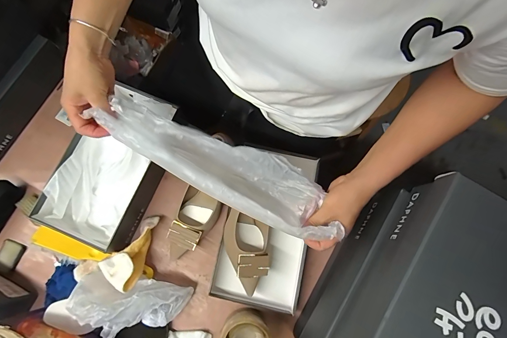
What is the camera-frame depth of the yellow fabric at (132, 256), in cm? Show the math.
Edge pixels: (101, 271), (160, 217)
Actual size parallel to the image plane ≈ 14.9 cm
Size in pixels = √((160 − 101)² + (271 − 217)²) = 80 px
Focal length ≈ 290 px
Depth = focal length × actual size / size in pixels = 290 × 14.9 / 80 = 54.0 cm
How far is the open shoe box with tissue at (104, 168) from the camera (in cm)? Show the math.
Edge pixels: (145, 92), (73, 238)
Actual size parallel to the image plane ≈ 32.3 cm
Size in pixels = √((145 − 73)² + (238 − 92)²) = 163 px
Depth = focal length × actual size / size in pixels = 290 × 32.3 / 163 = 57.5 cm
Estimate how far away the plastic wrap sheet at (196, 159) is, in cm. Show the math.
Edge pixels: (85, 110), (343, 232)
Actual size parallel to the image plane ≈ 41.5 cm
Size in pixels = √((343 − 85)² + (232 − 110)²) = 285 px
Depth = focal length × actual size / size in pixels = 290 × 41.5 / 285 = 42.2 cm
